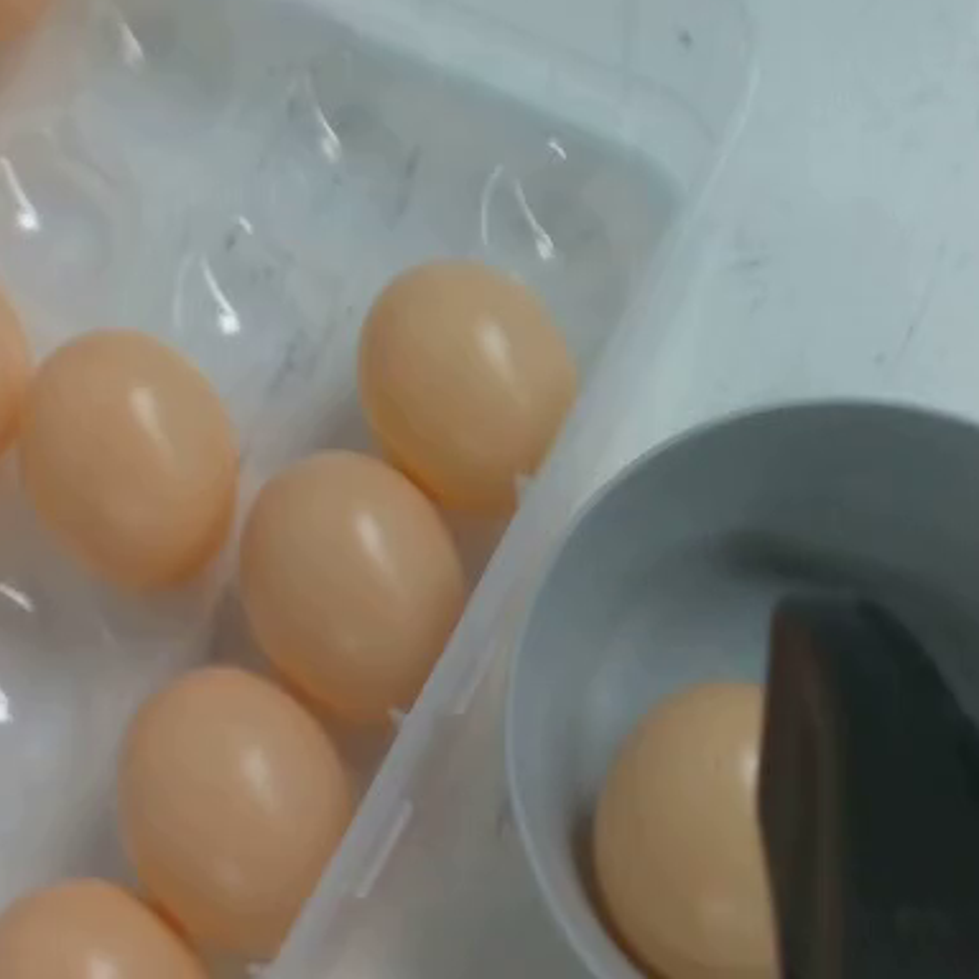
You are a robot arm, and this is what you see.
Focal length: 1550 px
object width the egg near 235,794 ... 4.4 cm.
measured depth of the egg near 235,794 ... 27.9 cm.
